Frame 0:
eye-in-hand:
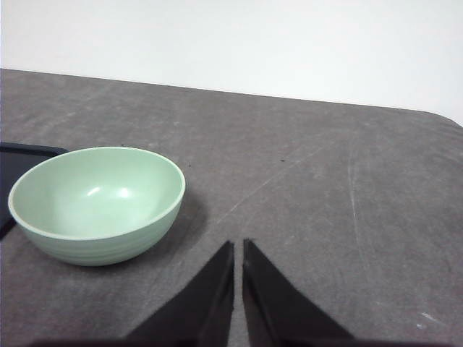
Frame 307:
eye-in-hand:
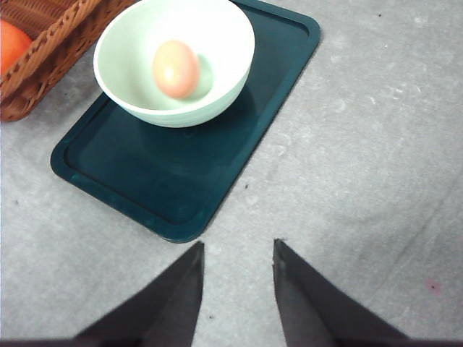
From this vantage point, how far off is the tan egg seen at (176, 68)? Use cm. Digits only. 28.7
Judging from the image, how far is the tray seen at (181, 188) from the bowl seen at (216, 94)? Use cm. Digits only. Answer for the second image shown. 8.6
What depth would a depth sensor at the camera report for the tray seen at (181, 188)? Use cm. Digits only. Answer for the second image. 28.2
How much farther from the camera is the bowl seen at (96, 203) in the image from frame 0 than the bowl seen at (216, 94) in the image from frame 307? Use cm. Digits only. 7.6
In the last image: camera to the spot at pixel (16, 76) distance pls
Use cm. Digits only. 26.8
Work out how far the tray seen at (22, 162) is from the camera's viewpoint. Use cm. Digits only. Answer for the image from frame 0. 39.1
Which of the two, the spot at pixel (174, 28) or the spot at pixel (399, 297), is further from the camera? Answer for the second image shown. spot at pixel (174, 28)
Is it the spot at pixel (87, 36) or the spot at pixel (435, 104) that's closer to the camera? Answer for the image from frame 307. spot at pixel (435, 104)
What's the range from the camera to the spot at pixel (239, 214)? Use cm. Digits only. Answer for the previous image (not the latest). 35.2
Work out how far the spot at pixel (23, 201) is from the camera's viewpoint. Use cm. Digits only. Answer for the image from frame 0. 26.4
